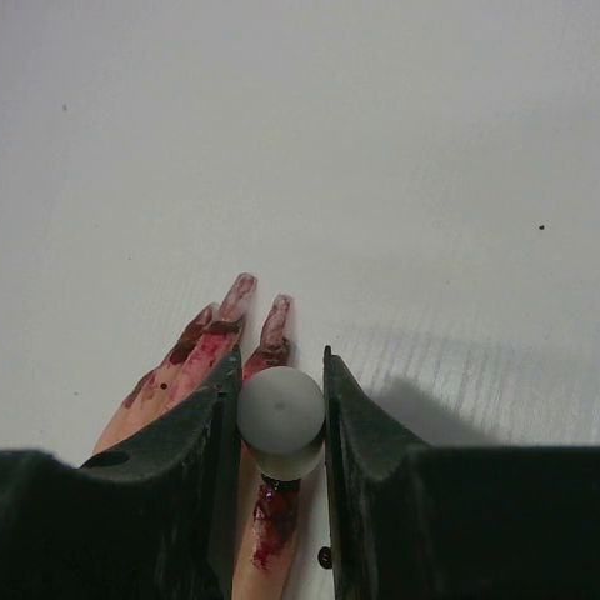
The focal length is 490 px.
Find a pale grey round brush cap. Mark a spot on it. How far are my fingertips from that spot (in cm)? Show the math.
Where the fingertips would meet: at (285, 367), depth ≈ 14.9 cm
Pale grey round brush cap: at (279, 413), depth ≈ 12.2 cm
Ahead = object depth − fingertip depth = 12.2 − 14.9 = -2.7 cm
Right of the fingertips ≈ -0.1 cm
Down from the fingertips ≈ 0.8 cm
Straight-line distance = √(ahead² + right² + down²) = √((-2.7)² + (-0.1)² + 0.8²) = 2.8 cm
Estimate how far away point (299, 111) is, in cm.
22.2
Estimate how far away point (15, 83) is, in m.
0.39
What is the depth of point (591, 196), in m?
0.15
